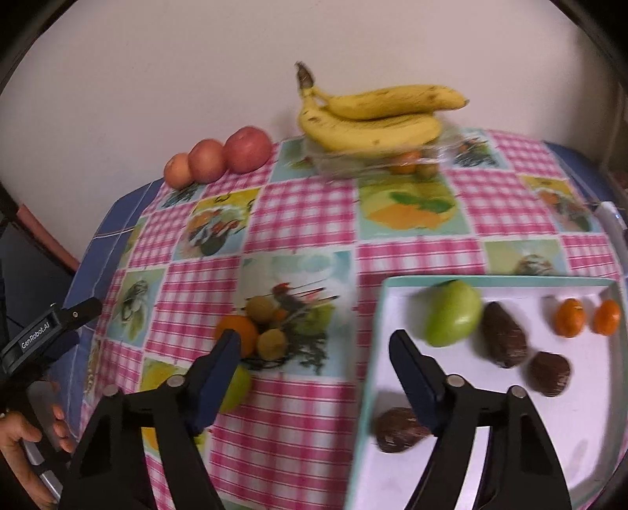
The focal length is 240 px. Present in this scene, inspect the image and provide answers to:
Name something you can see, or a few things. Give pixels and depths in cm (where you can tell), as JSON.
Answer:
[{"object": "white tray", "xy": [588, 418]}, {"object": "green apple", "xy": [451, 314], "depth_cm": 14.1}, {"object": "yellow-green fruit", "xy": [238, 387], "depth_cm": 16.2}]

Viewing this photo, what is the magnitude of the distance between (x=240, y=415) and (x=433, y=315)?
0.17m

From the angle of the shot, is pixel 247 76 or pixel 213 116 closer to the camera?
pixel 247 76

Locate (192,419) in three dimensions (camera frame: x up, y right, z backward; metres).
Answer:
(-0.050, -0.040, -0.061)

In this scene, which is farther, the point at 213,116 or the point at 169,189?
the point at 169,189

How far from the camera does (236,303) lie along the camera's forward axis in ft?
0.76

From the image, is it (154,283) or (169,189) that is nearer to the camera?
(154,283)

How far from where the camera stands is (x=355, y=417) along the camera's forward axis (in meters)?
0.15

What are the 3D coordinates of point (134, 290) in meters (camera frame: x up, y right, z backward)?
(-0.031, -0.269, -0.289)

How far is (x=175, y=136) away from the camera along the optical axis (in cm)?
38.8

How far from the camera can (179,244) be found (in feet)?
0.98

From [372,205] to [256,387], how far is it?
0.21m

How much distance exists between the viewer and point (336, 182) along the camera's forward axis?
0.29 meters

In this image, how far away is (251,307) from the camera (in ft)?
0.66

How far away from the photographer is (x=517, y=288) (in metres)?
0.15

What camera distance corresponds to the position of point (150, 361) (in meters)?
0.22

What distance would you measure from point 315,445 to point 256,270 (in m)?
0.17

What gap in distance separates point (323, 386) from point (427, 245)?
15.3cm
